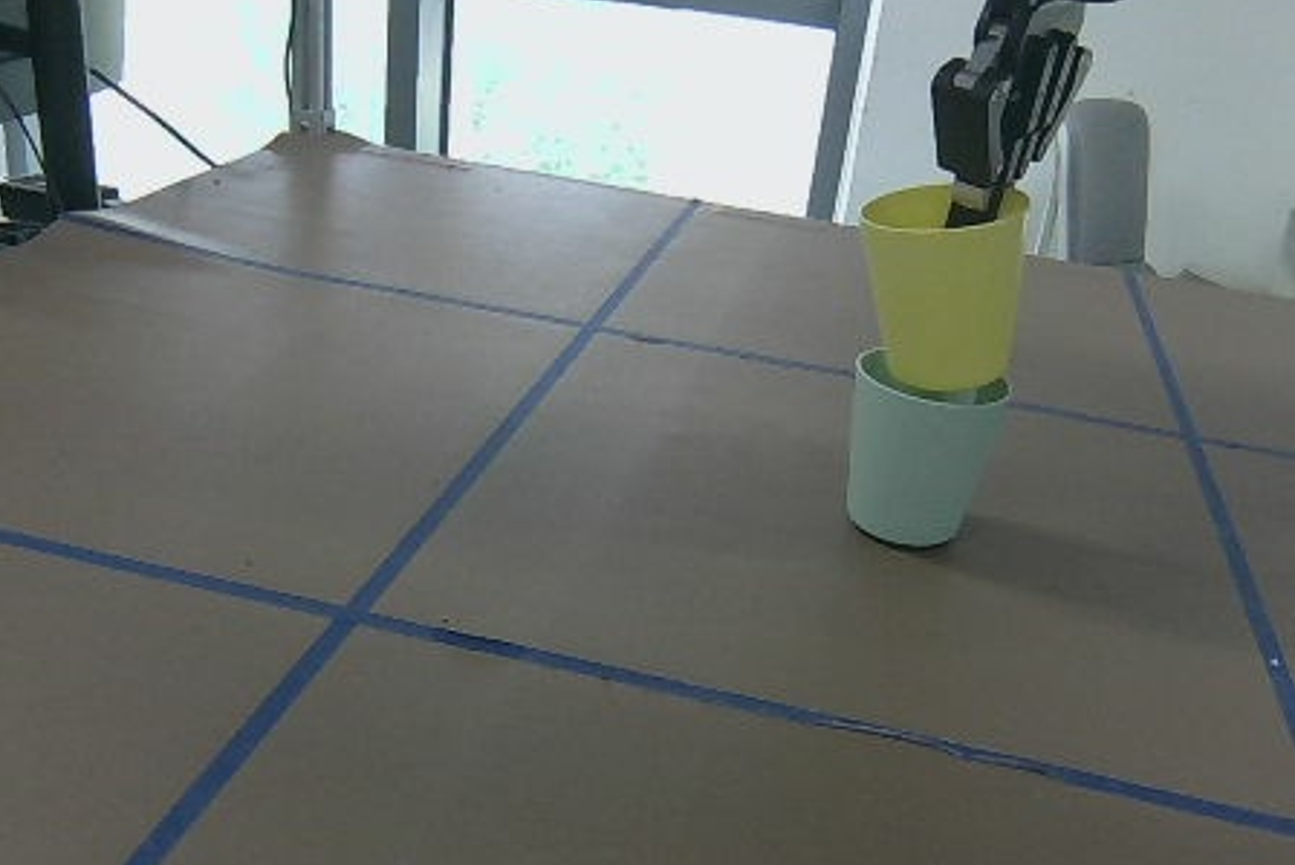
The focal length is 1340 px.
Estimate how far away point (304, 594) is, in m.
0.571
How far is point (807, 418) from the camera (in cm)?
80.9
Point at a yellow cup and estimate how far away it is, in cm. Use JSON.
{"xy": [946, 282], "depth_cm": 61.1}
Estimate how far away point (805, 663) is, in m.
0.569
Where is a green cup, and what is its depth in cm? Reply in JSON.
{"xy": [920, 446], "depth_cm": 64.8}
